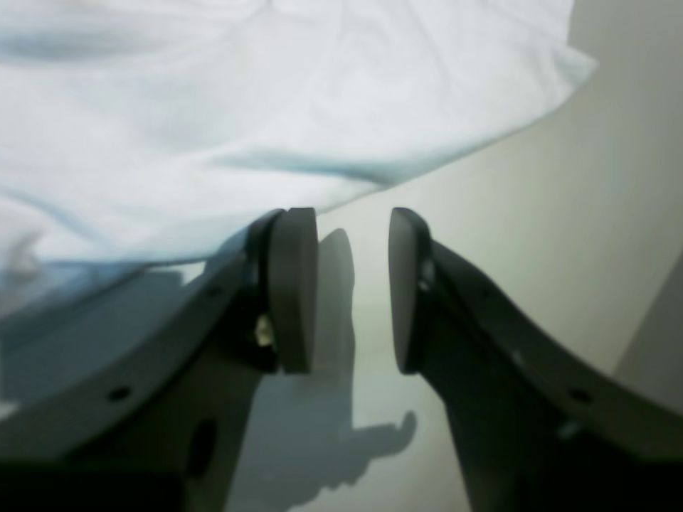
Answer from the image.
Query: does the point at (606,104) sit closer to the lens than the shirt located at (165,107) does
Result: no
